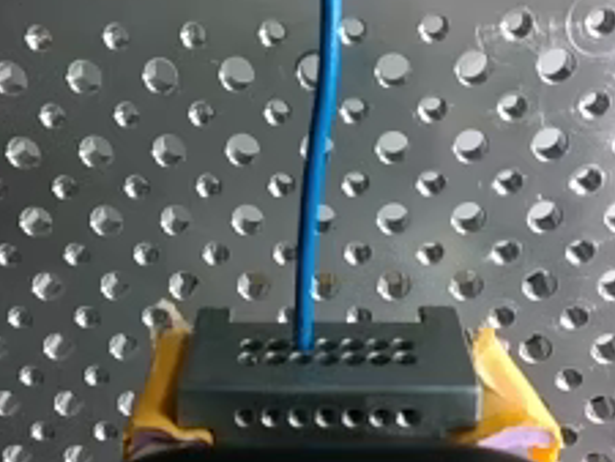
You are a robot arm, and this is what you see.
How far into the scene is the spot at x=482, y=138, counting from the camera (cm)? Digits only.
21.7

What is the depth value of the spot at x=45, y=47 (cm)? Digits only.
21.3

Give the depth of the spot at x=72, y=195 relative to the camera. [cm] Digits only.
22.8

